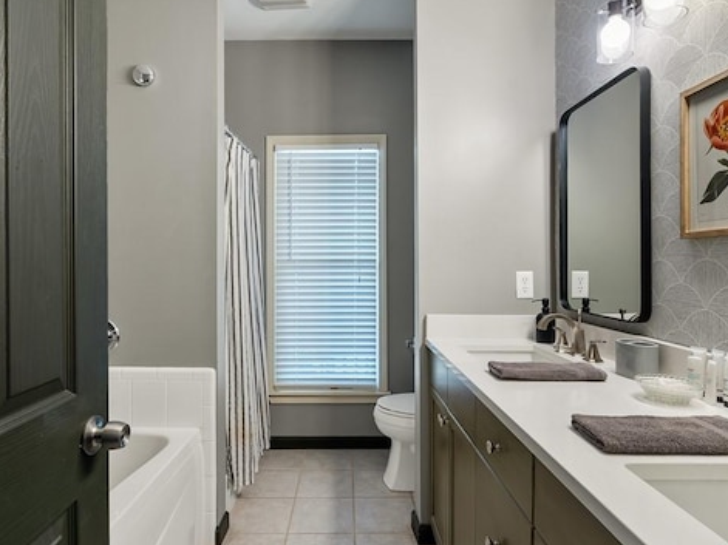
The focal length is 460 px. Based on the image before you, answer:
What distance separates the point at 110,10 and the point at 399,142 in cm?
177

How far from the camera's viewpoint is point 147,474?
155 centimetres

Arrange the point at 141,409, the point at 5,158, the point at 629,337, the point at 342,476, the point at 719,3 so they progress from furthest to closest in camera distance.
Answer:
the point at 342,476, the point at 141,409, the point at 629,337, the point at 719,3, the point at 5,158

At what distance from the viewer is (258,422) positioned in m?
2.56

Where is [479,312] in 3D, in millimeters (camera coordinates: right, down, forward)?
(514, 179, 2092)

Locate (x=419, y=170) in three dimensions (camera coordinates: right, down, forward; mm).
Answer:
(245, -457, 2075)

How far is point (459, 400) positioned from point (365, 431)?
69.1 inches

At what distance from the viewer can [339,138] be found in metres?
3.08

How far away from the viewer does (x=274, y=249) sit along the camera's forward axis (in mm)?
3097

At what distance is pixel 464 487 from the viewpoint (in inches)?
58.2

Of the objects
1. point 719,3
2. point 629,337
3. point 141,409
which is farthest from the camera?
point 141,409

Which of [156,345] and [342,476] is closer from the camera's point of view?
[156,345]

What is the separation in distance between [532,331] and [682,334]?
2.37 feet

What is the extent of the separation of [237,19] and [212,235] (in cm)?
156

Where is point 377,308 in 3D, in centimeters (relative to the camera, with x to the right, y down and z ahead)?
(9, 24, 311)

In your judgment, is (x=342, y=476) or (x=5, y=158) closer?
(x=5, y=158)

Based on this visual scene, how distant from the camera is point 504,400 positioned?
1.12m

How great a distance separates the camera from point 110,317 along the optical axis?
6.80 ft

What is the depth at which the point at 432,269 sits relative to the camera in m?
2.08

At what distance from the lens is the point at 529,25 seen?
211cm

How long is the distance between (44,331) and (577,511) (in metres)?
0.88

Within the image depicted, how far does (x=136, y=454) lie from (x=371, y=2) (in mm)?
2634
